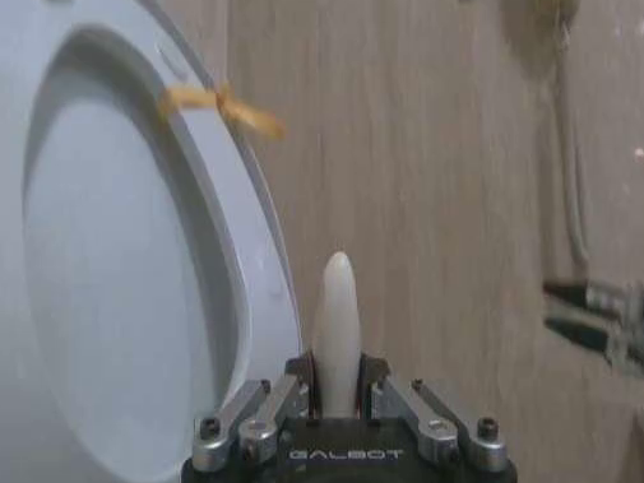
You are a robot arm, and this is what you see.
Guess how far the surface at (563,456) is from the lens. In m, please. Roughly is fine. 0.58
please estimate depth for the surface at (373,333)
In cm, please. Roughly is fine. 73
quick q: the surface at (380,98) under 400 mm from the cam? no
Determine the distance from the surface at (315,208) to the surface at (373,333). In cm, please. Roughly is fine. 22
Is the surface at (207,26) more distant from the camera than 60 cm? yes
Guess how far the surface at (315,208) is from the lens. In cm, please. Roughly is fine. 82
